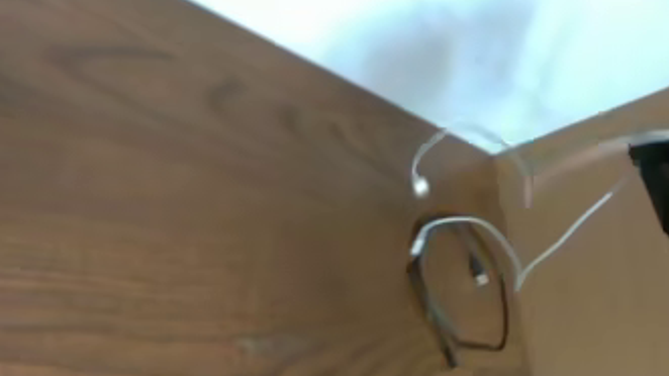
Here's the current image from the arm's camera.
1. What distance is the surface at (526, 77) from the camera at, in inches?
Somewhere near 31.7 in.
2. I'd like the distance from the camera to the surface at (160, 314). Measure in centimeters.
That's 48.7 cm.
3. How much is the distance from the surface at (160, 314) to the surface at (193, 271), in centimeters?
Roughly 4.6 cm in a straight line.
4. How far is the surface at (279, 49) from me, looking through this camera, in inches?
It's 27.1 in away.
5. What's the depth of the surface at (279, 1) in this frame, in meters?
The depth is 0.623 m.
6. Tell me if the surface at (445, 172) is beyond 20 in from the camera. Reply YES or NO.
YES.
